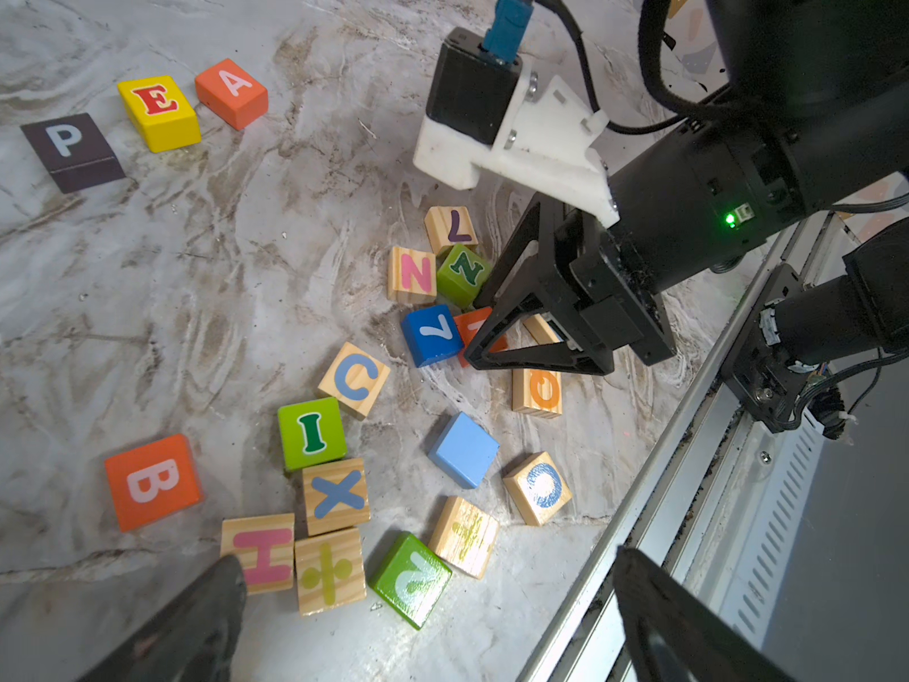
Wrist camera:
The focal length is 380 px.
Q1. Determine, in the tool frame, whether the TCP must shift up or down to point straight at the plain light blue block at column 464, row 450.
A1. In the gripper's frame, pointing straight at the plain light blue block at column 464, row 450 requires the gripper to move down.

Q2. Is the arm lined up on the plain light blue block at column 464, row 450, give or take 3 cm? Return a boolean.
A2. False

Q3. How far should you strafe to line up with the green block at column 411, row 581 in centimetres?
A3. The lateral move that lines the hand up with the green block at column 411, row 581 is 1.1 cm to the left.

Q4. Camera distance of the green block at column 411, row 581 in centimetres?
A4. Judging by eye, the green block at column 411, row 581 is 18.5 cm from the camera.

